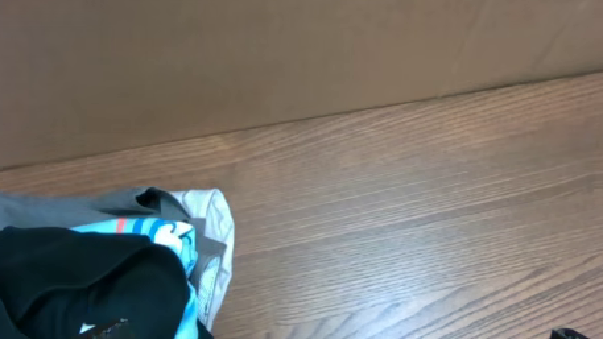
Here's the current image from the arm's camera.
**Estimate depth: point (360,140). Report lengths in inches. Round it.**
It's 22in away.

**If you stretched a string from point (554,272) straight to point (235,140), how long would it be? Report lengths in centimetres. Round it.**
Roughly 43cm in a straight line.

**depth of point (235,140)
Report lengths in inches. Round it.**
22in or so.

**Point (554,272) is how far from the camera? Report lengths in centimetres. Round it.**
Looks like 48cm.

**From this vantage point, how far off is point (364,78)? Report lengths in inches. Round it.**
The depth is 20in.

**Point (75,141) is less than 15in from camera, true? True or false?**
false

